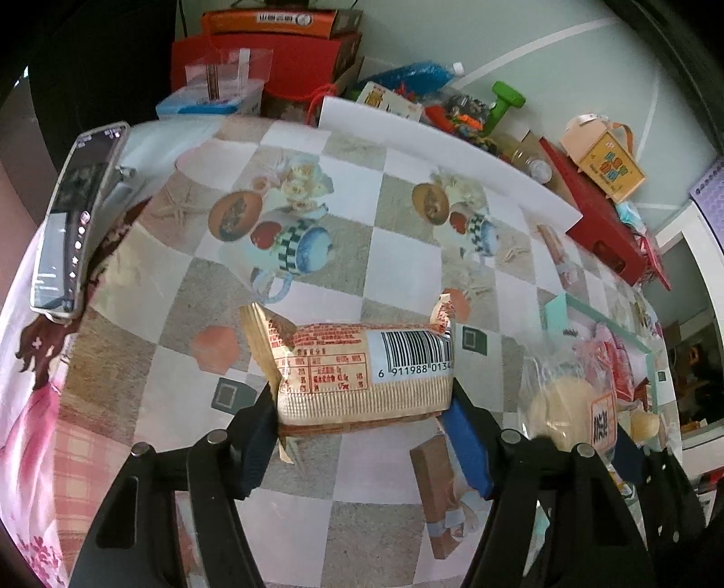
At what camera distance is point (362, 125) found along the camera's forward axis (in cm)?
27.3

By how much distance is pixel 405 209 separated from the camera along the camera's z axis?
0.763ft

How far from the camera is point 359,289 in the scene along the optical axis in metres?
0.19

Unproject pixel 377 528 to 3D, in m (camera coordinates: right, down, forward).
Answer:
(0.010, 0.131, 0.130)

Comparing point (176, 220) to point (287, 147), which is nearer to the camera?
point (176, 220)

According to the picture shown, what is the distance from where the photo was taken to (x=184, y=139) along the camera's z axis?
218 millimetres

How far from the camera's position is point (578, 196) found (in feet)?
1.16

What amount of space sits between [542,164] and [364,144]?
1.037 ft

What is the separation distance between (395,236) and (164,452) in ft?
0.69

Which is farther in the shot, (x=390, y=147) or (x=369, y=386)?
(x=390, y=147)

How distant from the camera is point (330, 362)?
0.302ft

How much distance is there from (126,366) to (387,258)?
7.75 inches

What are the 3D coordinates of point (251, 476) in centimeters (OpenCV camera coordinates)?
(-3.3, 5.0, 6.8)

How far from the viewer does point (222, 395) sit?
141 millimetres

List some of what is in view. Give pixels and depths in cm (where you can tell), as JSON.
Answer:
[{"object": "stand", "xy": [115, 194]}, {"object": "white board", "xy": [453, 149], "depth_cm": 28.1}, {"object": "checked tablecloth", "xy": [385, 226], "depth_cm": 22.0}]

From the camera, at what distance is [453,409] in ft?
0.32

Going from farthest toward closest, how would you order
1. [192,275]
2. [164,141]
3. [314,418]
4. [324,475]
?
[164,141] → [192,275] → [324,475] → [314,418]

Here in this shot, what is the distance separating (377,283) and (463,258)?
9.1 cm
